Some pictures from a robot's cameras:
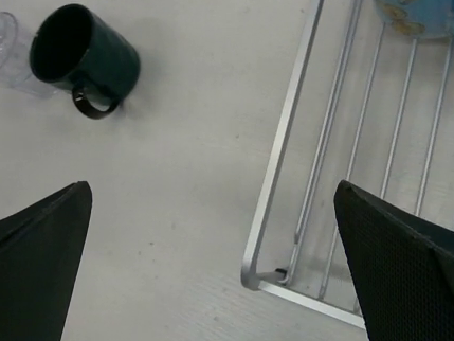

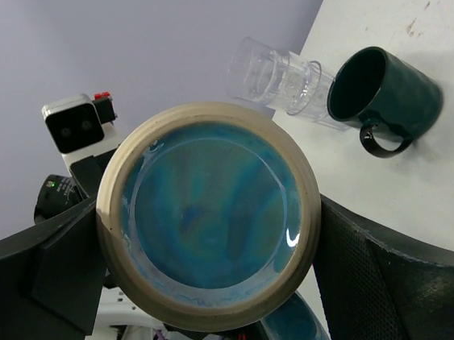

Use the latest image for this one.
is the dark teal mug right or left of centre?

right

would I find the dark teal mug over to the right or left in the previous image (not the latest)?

left

